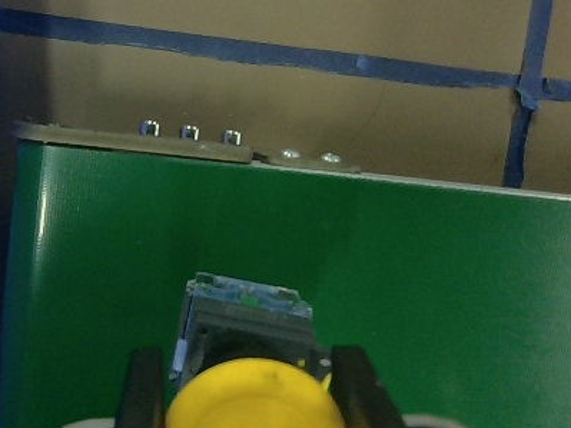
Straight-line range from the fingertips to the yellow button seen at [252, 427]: 2 centimetres.
